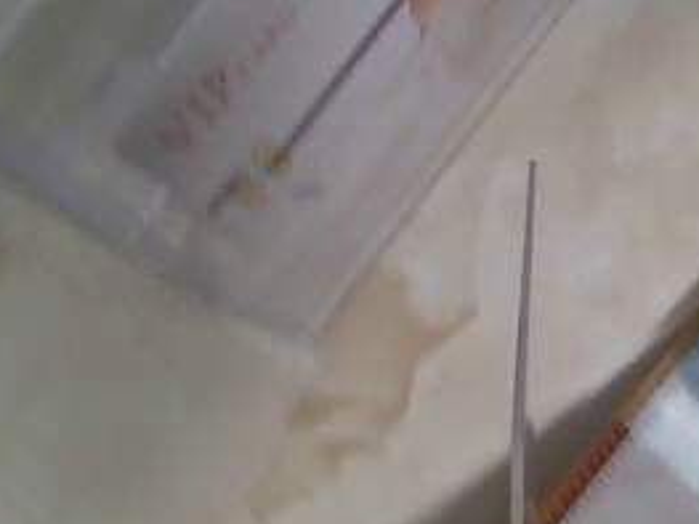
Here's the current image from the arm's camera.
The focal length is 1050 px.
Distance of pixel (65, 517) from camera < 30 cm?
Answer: Yes
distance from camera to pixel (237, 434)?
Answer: ~22.2 cm
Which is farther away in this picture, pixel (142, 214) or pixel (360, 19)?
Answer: Pixel (142, 214)
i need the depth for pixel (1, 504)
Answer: ~22.4 cm
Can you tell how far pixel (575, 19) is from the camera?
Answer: ~21.6 cm
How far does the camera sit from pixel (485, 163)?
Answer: ~21.8 cm
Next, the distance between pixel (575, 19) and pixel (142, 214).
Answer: ~9.7 cm
